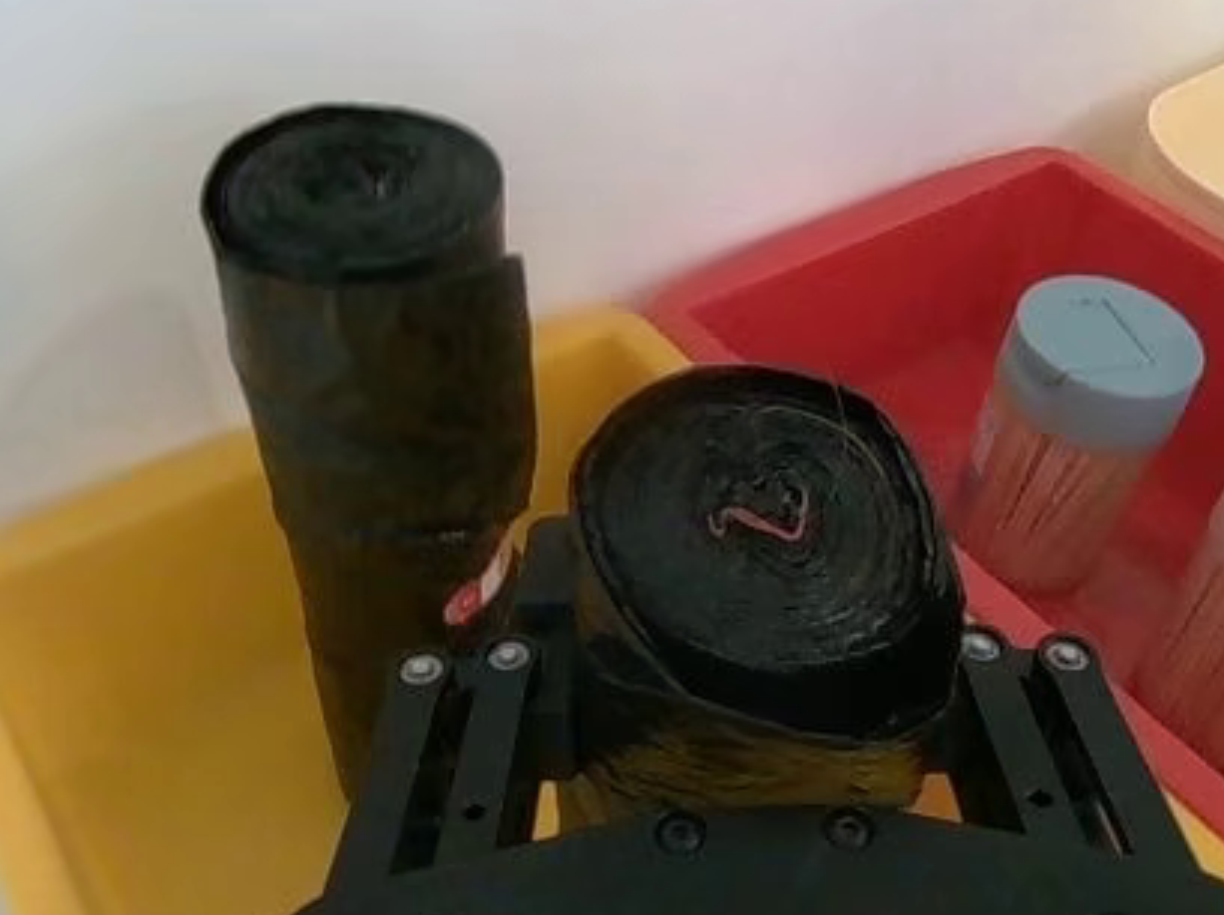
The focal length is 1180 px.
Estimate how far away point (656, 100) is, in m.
0.291
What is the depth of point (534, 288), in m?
0.302
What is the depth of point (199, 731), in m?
0.278
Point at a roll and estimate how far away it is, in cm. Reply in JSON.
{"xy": [357, 222], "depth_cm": 17.1}
